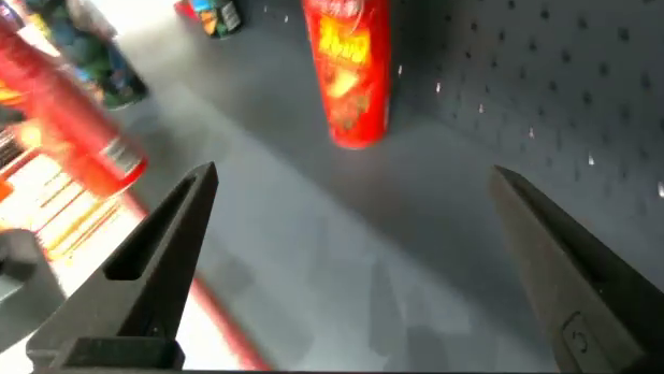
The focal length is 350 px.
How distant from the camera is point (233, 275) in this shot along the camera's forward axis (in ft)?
1.092

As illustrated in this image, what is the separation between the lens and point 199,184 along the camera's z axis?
0.106 m

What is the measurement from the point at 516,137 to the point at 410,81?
12.5 centimetres

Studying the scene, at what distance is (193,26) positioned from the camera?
0.590m

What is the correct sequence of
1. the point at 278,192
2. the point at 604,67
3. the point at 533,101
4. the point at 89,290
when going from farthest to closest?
1. the point at 278,192
2. the point at 533,101
3. the point at 604,67
4. the point at 89,290

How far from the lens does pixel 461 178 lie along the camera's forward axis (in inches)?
14.12

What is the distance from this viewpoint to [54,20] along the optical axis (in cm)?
37.7

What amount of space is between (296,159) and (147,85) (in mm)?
287

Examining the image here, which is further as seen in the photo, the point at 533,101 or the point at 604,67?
the point at 533,101

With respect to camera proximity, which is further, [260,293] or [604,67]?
[260,293]

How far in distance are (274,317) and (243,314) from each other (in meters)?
0.029

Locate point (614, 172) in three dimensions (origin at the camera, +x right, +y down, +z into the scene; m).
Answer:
(0.231, -0.012, 0.292)

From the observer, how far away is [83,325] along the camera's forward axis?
2.56 inches

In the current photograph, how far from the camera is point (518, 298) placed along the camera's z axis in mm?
290

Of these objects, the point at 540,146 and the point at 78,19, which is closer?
the point at 540,146

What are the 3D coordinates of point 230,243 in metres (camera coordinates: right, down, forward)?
(-0.101, 0.056, 0.351)

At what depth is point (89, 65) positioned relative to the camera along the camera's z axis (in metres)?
0.425

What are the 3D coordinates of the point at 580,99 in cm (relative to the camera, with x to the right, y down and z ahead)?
(19.0, -6.7, 27.1)

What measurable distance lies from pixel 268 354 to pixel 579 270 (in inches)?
10.45

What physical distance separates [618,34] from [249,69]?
1.354ft

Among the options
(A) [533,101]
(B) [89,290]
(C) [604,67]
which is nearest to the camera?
(B) [89,290]

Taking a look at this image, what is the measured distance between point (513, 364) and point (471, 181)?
0.166 m

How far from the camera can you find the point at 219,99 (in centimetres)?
47.4
